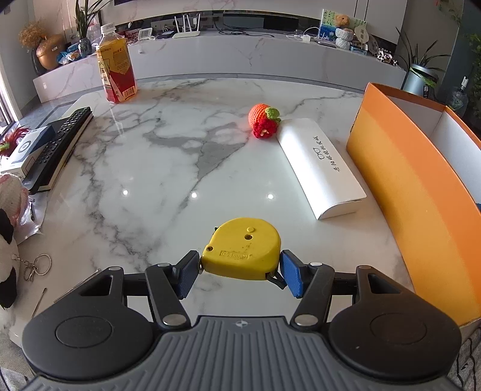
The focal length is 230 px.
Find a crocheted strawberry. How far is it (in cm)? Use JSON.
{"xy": [265, 120], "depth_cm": 29.1}
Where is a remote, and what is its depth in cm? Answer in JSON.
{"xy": [60, 141], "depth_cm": 27.5}
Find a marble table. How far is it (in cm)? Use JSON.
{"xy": [156, 168], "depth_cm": 27.4}
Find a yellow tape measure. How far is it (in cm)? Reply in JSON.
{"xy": [242, 248], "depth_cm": 14.1}
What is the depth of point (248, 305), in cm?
17.8
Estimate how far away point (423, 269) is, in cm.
16.7
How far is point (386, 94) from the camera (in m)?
0.228
